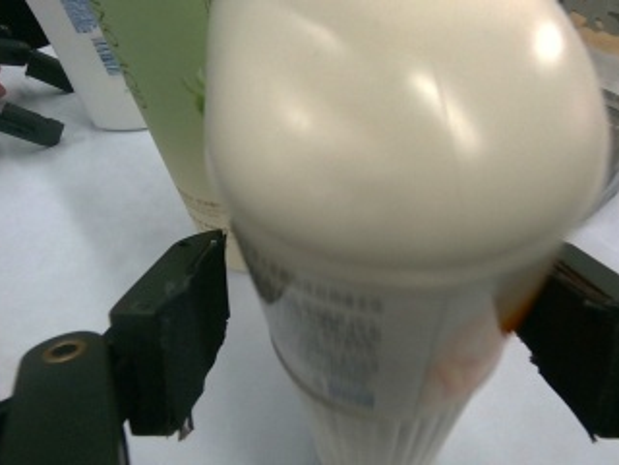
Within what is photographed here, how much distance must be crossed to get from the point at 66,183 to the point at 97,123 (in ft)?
0.20

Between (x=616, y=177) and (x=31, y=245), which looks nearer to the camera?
(x=616, y=177)

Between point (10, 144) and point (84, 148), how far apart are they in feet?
0.23

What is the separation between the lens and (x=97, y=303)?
25.0 centimetres

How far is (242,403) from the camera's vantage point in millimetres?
202

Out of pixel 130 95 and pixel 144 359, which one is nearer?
pixel 144 359

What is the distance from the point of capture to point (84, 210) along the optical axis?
30.2cm

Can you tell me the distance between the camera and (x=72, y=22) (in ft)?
0.95

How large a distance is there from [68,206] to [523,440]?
0.31 m

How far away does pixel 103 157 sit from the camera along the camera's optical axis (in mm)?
338

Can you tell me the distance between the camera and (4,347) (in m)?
0.24

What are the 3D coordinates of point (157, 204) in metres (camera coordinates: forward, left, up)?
(0.297, 0.105, 0.020)

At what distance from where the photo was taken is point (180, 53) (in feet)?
0.47

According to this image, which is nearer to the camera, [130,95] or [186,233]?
[186,233]

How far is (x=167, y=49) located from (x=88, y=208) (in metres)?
0.20

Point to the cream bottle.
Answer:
[405,146]

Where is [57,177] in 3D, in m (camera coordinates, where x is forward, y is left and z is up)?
(0.329, 0.192, 0.042)

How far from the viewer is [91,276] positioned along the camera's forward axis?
263mm
